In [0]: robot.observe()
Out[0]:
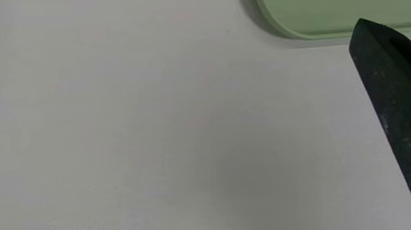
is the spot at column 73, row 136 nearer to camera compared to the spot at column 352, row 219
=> Yes
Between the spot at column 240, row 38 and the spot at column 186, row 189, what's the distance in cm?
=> 9.8cm
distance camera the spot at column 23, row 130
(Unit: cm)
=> 27.2cm
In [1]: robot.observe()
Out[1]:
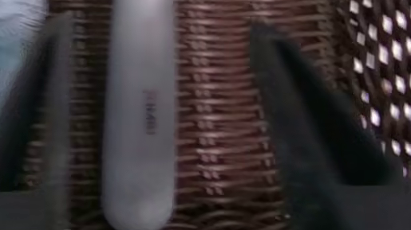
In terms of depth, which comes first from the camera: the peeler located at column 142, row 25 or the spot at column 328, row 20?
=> The peeler located at column 142, row 25
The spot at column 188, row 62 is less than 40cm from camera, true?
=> Yes
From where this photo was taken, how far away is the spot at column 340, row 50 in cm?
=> 20.3cm
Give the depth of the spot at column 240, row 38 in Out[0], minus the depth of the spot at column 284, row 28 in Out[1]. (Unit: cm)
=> 12.5cm
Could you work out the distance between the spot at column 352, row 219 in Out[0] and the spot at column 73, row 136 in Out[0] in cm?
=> 18.0cm
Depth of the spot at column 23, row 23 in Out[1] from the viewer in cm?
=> 12.6cm
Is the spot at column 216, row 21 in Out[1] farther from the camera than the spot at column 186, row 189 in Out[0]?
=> No
